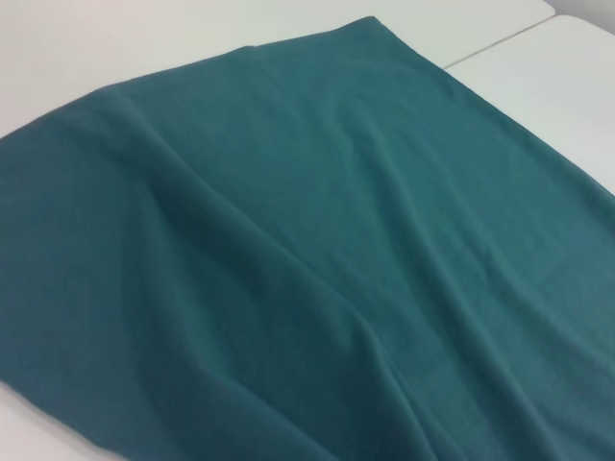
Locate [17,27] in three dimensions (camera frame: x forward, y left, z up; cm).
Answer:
(51.9, 24.9, 18.2)

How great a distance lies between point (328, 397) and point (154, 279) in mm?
123

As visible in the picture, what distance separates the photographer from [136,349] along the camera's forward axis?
0.314 metres

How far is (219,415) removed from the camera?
295mm

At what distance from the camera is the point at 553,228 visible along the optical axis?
0.442 metres

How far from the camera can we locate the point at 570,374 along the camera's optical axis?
348 millimetres

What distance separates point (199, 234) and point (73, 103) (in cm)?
17.0

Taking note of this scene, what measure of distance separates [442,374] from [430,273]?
0.076 meters

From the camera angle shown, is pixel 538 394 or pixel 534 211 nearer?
pixel 538 394

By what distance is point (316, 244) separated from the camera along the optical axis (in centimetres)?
38.9

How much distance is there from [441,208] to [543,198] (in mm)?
92

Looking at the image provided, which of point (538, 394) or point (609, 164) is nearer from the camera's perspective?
point (538, 394)

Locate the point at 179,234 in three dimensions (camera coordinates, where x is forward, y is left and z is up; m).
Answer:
(0.376, 0.078, 0.000)

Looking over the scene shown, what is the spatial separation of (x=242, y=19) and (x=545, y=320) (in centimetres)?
41.3

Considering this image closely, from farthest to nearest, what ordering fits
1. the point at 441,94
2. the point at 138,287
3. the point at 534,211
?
1. the point at 441,94
2. the point at 534,211
3. the point at 138,287

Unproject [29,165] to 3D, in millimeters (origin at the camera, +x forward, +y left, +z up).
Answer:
(401, 184, 47)

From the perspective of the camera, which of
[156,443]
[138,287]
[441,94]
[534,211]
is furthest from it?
[441,94]

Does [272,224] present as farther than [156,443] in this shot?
Yes

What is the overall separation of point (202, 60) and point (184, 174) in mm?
173

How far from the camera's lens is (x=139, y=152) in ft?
1.377

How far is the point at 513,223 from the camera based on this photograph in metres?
0.439

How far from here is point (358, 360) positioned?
32.7cm

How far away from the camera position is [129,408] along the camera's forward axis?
0.957ft
